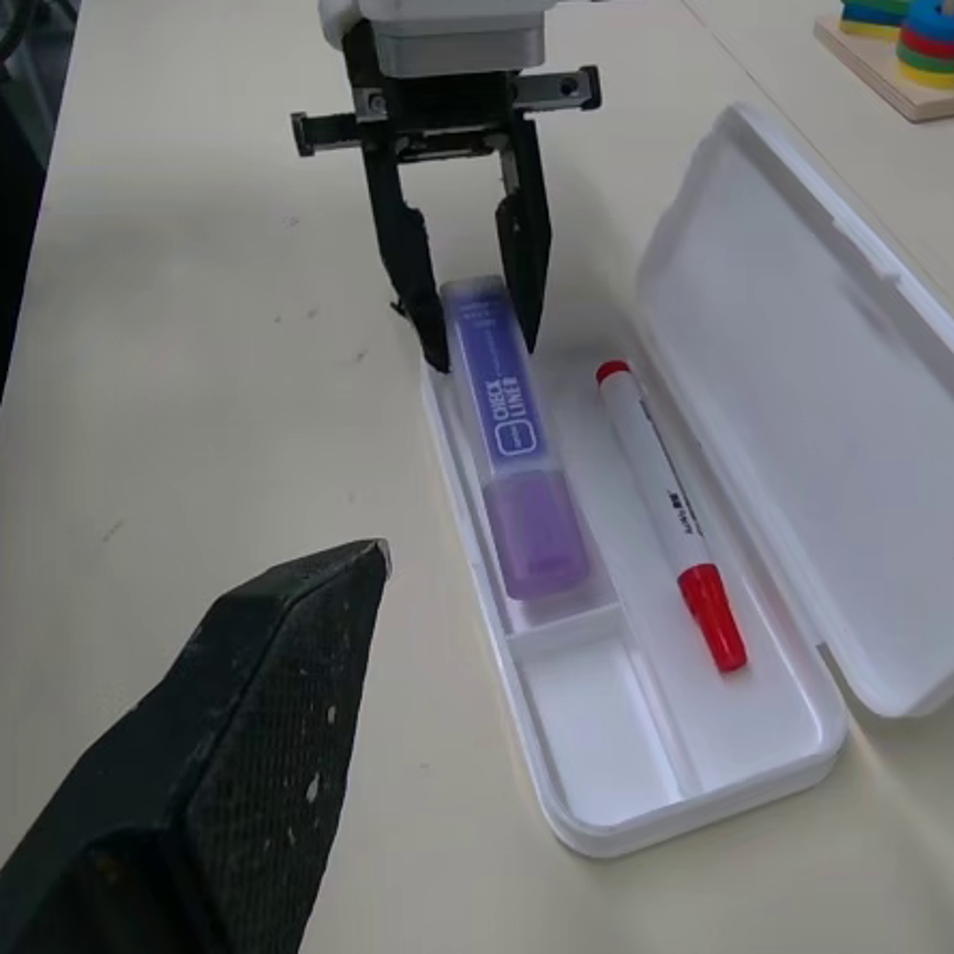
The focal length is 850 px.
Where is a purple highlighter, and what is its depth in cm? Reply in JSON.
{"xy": [539, 547], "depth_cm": 25.6}
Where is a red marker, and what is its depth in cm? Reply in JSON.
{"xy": [674, 515], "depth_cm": 28.0}
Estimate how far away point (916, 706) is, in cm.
22.2
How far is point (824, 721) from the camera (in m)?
0.25
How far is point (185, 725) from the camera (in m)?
0.06
